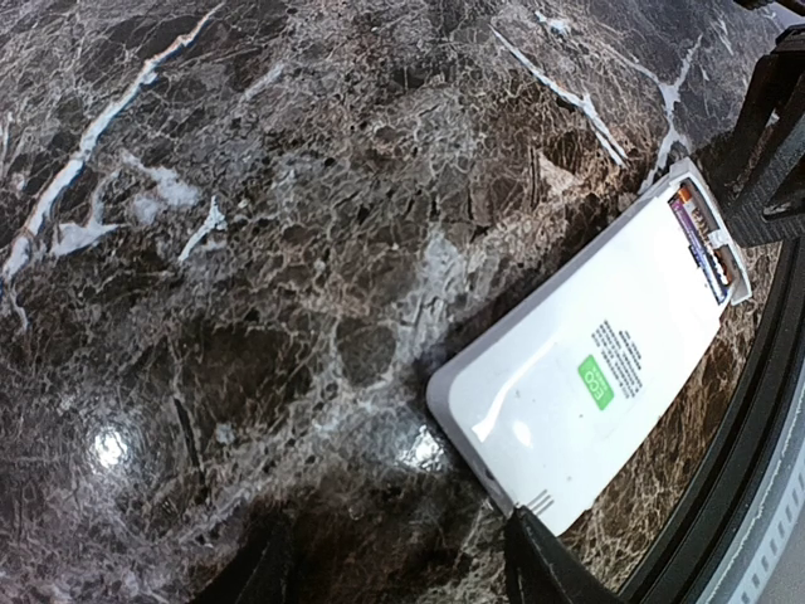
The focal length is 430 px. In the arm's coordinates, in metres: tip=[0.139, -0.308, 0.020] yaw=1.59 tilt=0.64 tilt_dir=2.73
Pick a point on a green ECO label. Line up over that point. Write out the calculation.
Green ECO label: at (591, 374)
Spot straight below the gripper: (389, 519)
Gap right in the picture ≈ 0.050 m
Gap up in the picture ≈ 0.036 m
Picture right, in the arm's axes = (cos(yaw), sin(yaw)) = (cos(1.59), sin(1.59)) = (-0.019, 1.000)
Picture up, in the arm's axes = (-sin(yaw), cos(yaw)) = (-1.000, -0.019)
Move = gap right × picture right + gap up × picture up = 0.050 × (-0.019, 1.000) + 0.036 × (-1.000, -0.019) = (-0.037, 0.049) m
Goal = tip + move = (0.139, -0.308) + (-0.037, 0.049) = (0.102, -0.259) m
Distance to move = √((-0.037)² + 0.049²) = 0.061 m
Lined up before the move (within 0.02 m)? 0.061 ≥ 0.02, so no
